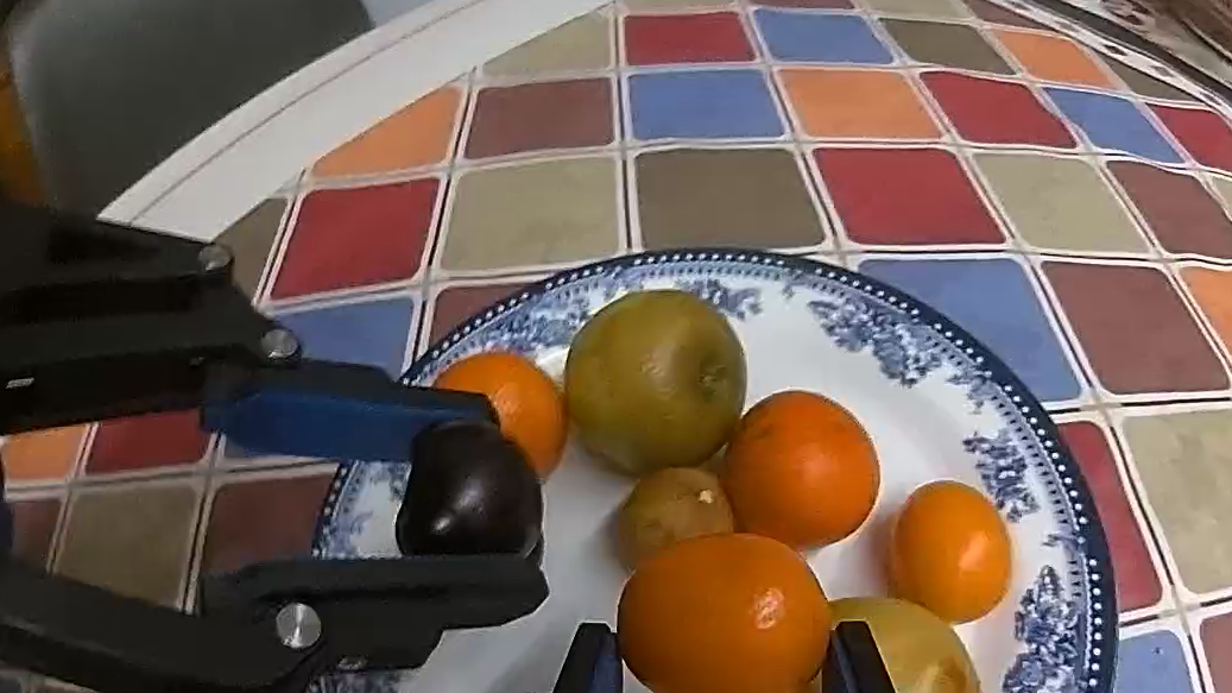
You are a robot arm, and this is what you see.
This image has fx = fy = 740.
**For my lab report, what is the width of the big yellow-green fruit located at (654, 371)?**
Roughly 47 millimetres

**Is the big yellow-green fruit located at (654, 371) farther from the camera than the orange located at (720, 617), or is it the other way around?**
The big yellow-green fruit

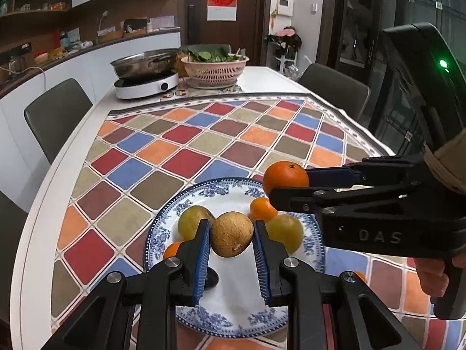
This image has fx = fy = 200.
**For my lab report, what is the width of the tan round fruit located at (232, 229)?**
Roughly 23 millimetres

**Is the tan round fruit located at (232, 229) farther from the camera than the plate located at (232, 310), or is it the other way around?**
The plate

